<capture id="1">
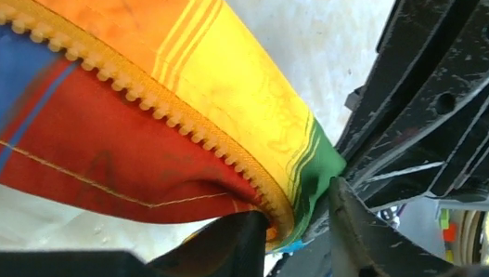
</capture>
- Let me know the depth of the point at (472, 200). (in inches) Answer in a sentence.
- The point at (472, 200) sits about 16.1 inches away.
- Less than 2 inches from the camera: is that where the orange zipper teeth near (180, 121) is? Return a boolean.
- false
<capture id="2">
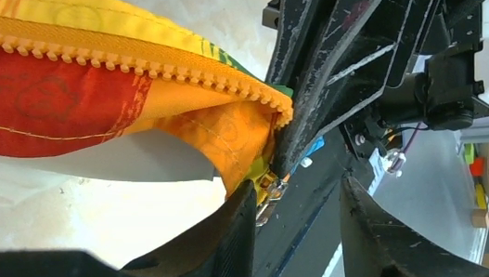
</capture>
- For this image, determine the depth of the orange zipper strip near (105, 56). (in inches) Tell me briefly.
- Somewhere near 4.0 inches.
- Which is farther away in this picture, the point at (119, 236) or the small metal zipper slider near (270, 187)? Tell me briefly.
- the point at (119, 236)
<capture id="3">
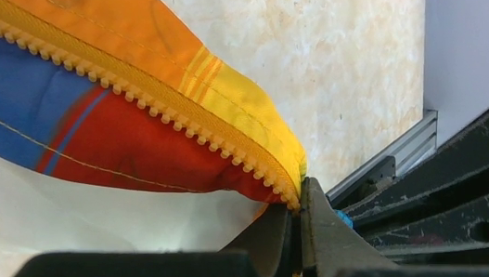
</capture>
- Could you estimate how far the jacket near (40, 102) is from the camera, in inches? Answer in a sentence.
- I'd estimate 5.3 inches.
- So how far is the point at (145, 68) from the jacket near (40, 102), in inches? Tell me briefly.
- approx 1.5 inches
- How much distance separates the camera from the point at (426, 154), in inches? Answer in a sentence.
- The depth is 28.5 inches.
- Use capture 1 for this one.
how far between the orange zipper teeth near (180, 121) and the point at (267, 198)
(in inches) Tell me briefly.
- 1.5 inches or so.
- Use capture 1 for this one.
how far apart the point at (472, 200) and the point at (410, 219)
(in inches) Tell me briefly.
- Roughly 8.2 inches.
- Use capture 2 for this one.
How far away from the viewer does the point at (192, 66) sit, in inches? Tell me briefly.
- Around 4.2 inches.
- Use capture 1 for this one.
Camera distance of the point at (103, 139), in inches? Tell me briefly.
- About 4.6 inches.
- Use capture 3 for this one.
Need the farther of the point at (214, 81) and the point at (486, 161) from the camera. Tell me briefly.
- Looks like the point at (486, 161).
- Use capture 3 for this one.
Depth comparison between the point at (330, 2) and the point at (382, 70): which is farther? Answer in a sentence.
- The more distant is the point at (382, 70).
